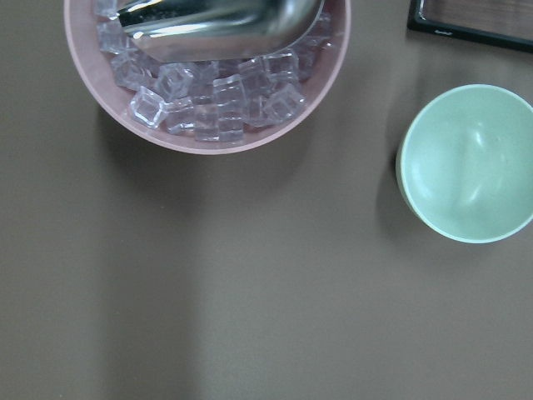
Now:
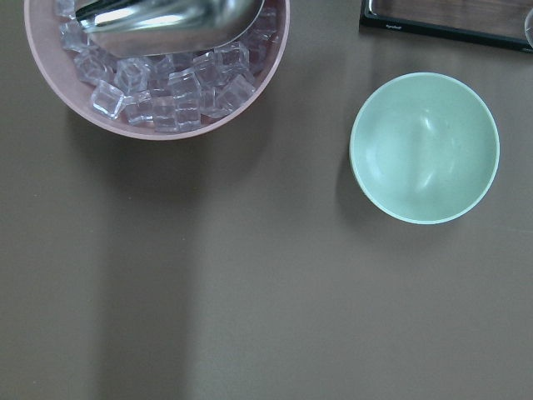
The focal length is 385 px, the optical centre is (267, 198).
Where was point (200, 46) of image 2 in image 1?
[250, 53]
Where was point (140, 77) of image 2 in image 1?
[182, 83]
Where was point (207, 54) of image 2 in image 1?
[254, 60]
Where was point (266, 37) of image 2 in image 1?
[315, 43]
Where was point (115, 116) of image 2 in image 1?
[155, 124]
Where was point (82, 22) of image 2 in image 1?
[126, 24]
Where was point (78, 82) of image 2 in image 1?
[115, 86]
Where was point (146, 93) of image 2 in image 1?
[188, 100]
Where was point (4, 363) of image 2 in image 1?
[30, 376]
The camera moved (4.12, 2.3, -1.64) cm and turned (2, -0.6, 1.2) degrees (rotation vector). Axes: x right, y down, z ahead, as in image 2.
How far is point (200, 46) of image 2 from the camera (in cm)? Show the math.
In image 1: (250, 53)
Lens distortion: small
With the camera's turn undone = (250, 53) rotated by (-2, 0.6, -1.2) degrees = (251, 69)
Parallax in x = 251 - 200 = 51 px
Pixels from centre = 251 - 267 = -16 px
Depth = (focal length × move right - pixels from centre × move ahead) / parallax = (385 × 4.12 - (-16) × (-1.64)) / 51 = (1586.2 - 26.24) / 51 = 1559.96 / 51 = 30.6 cm
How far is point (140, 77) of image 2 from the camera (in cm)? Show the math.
In image 1: (182, 83)
Lens distortion: small
With the camera's turn undone = (182, 83) rotated by (-2, 0.6, -1.2) degrees = (185, 99)
Parallax in x = 185 - 140 = 45 px
Pixels from centre = 185 - 267 = -82 px
Depth = (focal length × move right - pixels from centre × move ahead) / parallax = (385 × 4.12 - (-82) × (-1.64)) / 45 = (1586.2 - 134.48) / 45 = 1451.72 / 45 = 32.3 cm
